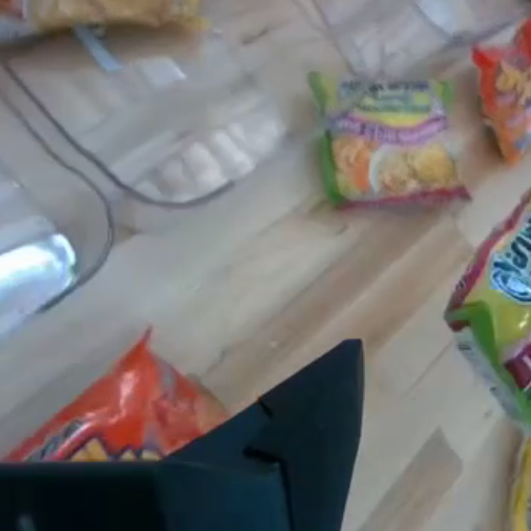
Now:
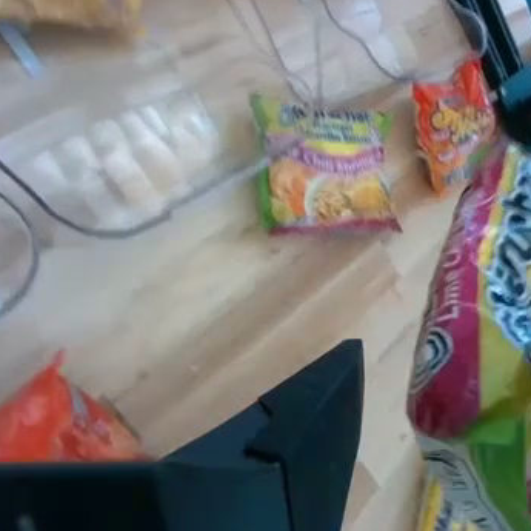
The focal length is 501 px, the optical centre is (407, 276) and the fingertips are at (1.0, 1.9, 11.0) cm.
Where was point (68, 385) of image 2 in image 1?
[156, 361]
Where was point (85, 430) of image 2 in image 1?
[173, 403]
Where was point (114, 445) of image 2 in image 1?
[201, 417]
